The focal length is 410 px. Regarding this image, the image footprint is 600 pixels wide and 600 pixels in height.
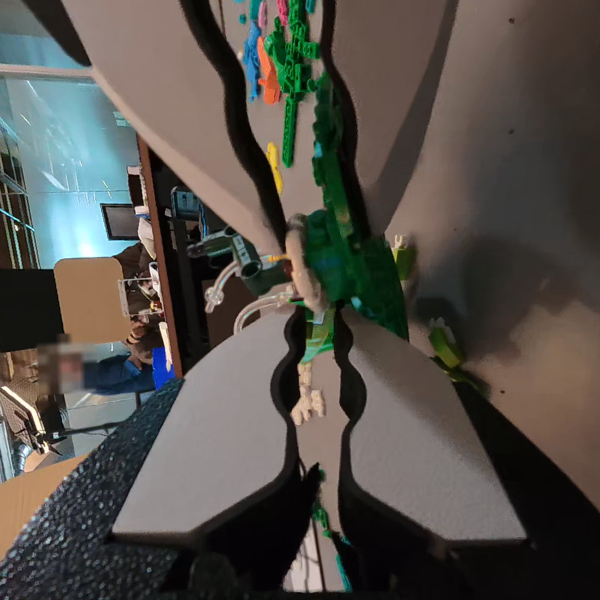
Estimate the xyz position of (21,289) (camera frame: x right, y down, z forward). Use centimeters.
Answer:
(-98.2, -2.4, 151.5)

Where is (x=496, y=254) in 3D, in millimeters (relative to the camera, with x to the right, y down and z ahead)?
(69, -15, 142)

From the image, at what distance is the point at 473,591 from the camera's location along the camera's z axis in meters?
0.052

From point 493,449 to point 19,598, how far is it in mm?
79

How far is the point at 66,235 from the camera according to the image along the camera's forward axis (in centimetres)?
385.1

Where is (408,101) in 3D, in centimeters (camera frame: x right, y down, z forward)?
(2.2, -3.9, 8.7)

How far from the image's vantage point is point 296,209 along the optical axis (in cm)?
35.4

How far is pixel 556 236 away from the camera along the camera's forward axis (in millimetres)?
119

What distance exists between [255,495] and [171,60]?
82 mm

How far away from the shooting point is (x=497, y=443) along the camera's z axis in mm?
75

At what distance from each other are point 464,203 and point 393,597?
0.140 meters

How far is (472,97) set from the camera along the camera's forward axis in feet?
0.487

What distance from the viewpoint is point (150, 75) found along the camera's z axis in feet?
0.281

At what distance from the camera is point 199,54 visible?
0.084 meters

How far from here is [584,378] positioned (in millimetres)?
112
